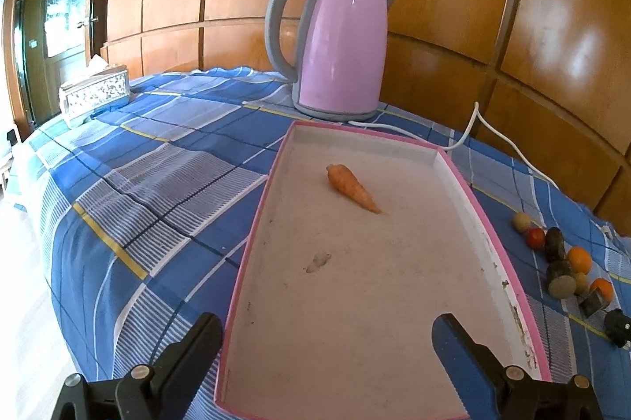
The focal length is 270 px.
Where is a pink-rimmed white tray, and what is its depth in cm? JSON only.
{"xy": [327, 344], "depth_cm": 14.8}
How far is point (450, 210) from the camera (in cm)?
25.8
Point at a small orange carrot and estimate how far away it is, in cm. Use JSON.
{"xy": [342, 179], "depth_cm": 24.4}
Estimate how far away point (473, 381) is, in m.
0.068
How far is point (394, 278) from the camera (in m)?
0.189
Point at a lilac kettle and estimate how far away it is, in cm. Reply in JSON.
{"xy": [334, 76], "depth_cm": 34.8}
